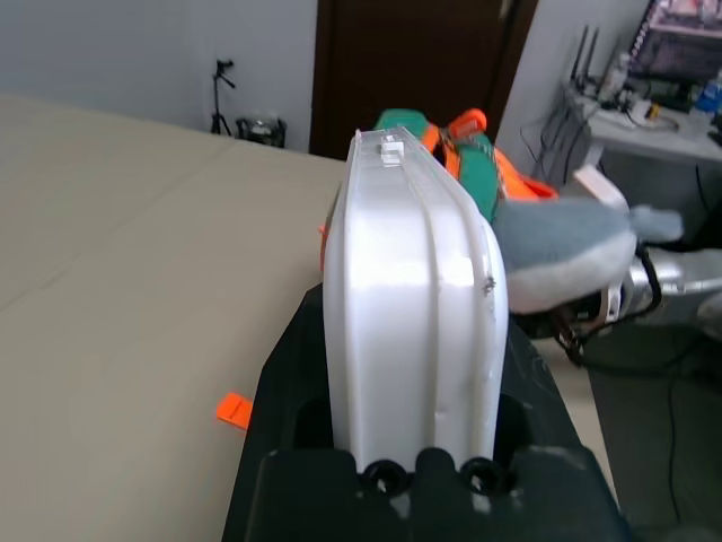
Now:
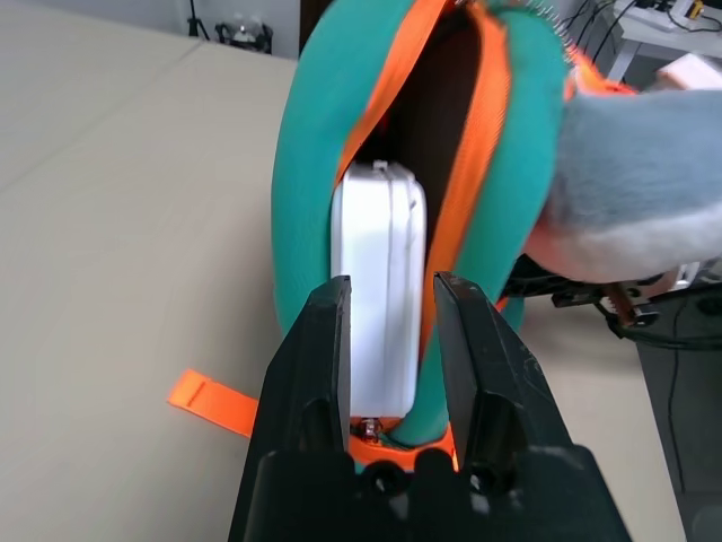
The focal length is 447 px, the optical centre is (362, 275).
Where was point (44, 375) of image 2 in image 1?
[121, 393]
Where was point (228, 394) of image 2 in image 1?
hidden
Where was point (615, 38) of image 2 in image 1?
[586, 135]
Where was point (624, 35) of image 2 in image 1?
[592, 133]
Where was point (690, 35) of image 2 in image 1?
[651, 133]
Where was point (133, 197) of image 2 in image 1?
[183, 262]
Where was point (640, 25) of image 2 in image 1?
[606, 124]
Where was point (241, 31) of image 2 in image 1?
[259, 124]
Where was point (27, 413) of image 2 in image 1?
[110, 420]
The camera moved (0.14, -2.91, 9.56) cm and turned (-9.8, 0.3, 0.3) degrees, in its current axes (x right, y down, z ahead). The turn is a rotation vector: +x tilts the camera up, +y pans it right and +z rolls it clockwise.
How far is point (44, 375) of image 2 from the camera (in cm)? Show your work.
In image 1: (121, 393)
Lens distortion: small
Corrected for the turn = (121, 393) rotated by (9.8, -0.3, -0.3) degrees = (126, 315)
Parallax in x = 126 - 44 = 82 px
Pixels from centre = 126 - 362 = -236 px
Depth = (focal length · move right - pixels from centre · move ahead) / parallax = (447 · 0.14 - (-236) · 9.56) / 82 = (62.58 - (-2256.16)) / 82 = 2318.74 / 82 = 28.3 cm
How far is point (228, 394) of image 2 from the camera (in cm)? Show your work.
In image 1: hidden, so can't triangulate
Depth by eye ≈ 29.3 cm
